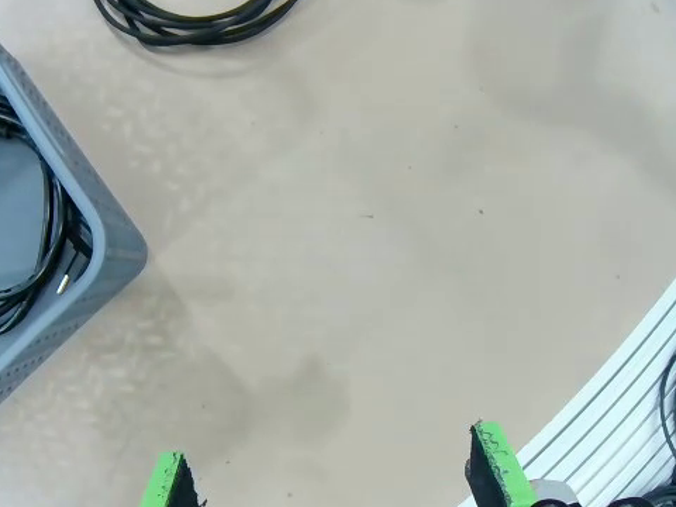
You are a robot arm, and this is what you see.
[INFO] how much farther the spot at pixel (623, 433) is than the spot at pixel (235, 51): 20.2cm
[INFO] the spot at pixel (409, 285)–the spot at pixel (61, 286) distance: 23.4cm
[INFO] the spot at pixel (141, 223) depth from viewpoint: 31.5cm
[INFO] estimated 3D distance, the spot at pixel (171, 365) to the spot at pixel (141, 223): 9.5cm
